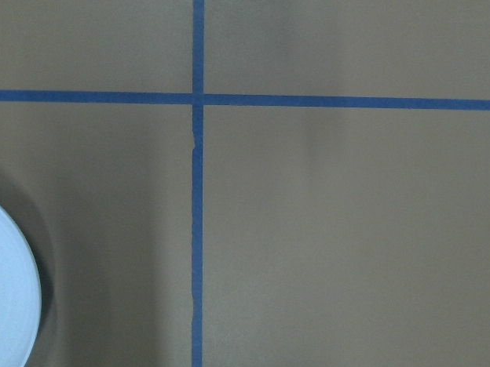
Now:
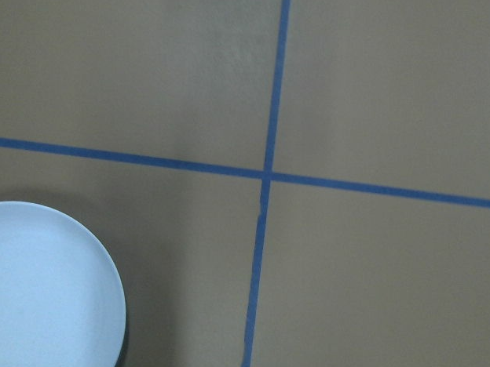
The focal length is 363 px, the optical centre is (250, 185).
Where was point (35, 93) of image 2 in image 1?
out of view
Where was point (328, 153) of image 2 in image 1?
[271, 61]
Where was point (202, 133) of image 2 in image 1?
[109, 54]
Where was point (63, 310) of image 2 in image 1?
out of view
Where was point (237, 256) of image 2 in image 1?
[173, 200]
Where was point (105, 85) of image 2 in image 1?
out of view
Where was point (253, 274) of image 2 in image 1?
[194, 218]
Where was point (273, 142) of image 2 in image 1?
[201, 55]
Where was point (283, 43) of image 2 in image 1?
out of view
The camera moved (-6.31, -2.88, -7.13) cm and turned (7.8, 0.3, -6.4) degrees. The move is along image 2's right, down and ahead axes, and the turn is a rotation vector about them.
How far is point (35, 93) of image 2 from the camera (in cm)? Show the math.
In image 1: out of view, so can't triangulate
Estimated depth: about 40.6 cm
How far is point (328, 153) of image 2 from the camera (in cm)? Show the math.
In image 1: (271, 61)
Lens distortion: small
Corrected for the turn = (271, 61) rotated by (-7.8, -0.3, 6.4) degrees = (279, 117)
Disparity in x = 279 - 328 = -49 px
Pixels from centre = 279 - 250 = 29 px
Depth = (focal length * move right - pixels from centre * move ahead) / disparity = (363 * (-6.31) - 29 * (-7.13)) / (-49) = (-2290.53 - (-206.77)) / (-49) = -2083.76 / (-49) = 42.5 cm
